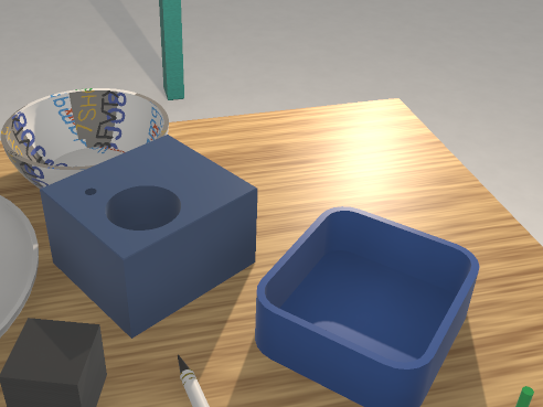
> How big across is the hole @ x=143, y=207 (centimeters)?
~4.1cm.
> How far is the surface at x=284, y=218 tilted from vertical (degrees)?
~90°.
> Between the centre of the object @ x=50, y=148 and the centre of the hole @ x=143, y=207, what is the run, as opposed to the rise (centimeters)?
~12.2cm.
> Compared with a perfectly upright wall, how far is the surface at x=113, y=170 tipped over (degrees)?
~90°.
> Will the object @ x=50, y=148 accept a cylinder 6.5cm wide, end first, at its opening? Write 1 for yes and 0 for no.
1
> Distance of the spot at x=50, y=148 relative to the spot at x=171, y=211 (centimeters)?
~15.6cm.
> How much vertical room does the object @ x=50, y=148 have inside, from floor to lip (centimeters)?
~3.8cm.
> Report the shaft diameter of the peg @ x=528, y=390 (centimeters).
~0.4cm.
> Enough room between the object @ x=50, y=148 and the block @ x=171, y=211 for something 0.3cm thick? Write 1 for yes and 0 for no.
1
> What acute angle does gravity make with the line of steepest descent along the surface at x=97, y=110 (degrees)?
~24°.
